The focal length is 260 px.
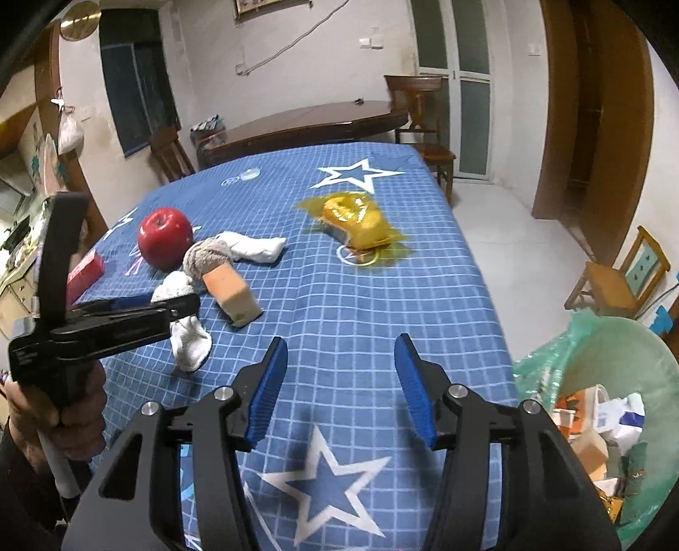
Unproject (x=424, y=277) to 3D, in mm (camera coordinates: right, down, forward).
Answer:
(71, -2, 219)

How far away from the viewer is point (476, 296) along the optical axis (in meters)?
0.196

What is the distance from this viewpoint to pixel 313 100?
1.676 metres

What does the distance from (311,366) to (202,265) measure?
141 millimetres

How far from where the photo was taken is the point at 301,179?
42.3 cm

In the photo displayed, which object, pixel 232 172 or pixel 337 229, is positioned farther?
pixel 232 172

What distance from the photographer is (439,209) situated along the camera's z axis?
11.84 inches

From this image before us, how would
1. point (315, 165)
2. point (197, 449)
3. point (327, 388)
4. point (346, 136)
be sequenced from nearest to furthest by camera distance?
point (197, 449) → point (327, 388) → point (315, 165) → point (346, 136)

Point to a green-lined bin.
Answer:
[603, 403]

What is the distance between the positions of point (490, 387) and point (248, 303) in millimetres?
187

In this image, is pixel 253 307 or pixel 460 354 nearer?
pixel 460 354

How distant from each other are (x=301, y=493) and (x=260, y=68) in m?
2.360

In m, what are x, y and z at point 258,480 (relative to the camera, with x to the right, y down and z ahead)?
(-0.049, 0.117, 0.112)

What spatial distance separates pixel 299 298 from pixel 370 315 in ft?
0.206

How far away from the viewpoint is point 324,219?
274 mm

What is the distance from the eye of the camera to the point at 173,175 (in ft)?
4.772

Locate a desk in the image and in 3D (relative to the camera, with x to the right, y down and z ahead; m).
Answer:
(382, 297), at (0.032, 0.014, 0.209)

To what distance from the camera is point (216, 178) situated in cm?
52.4

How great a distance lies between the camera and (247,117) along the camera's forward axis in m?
1.785
